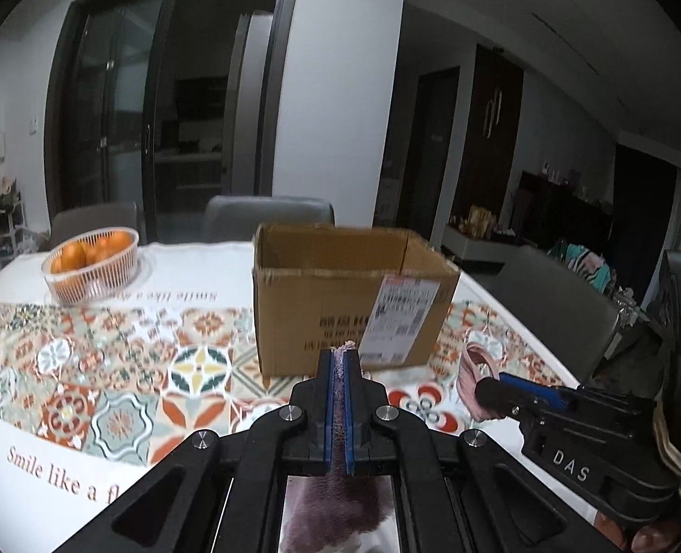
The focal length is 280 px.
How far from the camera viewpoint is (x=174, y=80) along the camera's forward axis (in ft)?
7.853

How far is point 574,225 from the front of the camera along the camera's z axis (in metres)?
2.705

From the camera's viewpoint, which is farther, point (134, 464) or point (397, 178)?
point (397, 178)

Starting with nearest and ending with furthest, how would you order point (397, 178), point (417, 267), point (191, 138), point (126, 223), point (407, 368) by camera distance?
1. point (407, 368)
2. point (417, 267)
3. point (126, 223)
4. point (191, 138)
5. point (397, 178)

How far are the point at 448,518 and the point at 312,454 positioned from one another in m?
0.041

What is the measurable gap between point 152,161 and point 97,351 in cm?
141.2

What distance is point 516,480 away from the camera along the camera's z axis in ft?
0.158

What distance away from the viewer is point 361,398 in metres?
0.088

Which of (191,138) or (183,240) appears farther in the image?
(191,138)

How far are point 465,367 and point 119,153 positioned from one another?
3.598 meters

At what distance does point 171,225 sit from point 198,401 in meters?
3.068

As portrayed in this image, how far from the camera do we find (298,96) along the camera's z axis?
121.8 centimetres

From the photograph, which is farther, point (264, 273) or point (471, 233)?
point (471, 233)

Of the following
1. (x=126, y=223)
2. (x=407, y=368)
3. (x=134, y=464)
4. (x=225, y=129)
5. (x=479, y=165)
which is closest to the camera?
(x=134, y=464)

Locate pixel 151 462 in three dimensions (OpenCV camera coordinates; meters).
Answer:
(-0.191, 0.185, 0.191)

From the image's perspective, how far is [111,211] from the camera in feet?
2.002

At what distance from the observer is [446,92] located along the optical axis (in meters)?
2.462

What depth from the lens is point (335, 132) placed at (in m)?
1.350

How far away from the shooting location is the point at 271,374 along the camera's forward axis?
32.5 centimetres

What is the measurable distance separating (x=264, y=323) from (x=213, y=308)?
207 mm

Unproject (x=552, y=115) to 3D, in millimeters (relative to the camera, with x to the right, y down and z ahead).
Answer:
(2477, -1916, 2220)

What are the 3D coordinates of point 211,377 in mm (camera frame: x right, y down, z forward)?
(-163, 126, 315)

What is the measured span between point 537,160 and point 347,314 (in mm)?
3370
